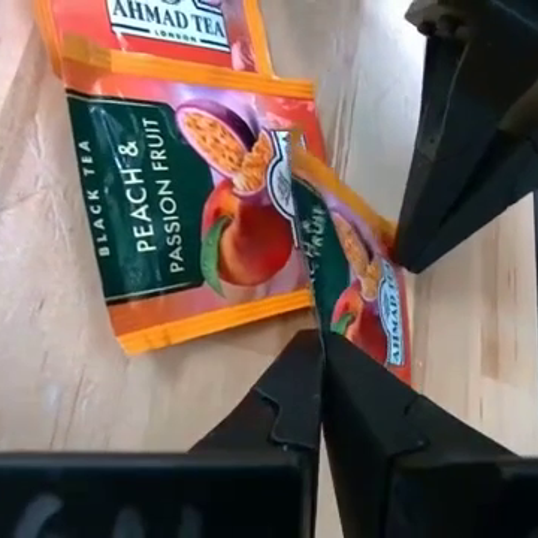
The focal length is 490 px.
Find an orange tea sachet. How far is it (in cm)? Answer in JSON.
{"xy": [181, 126], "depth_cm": 11.2}
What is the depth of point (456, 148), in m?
0.13
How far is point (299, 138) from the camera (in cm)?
13.6
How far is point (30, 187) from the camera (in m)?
0.09
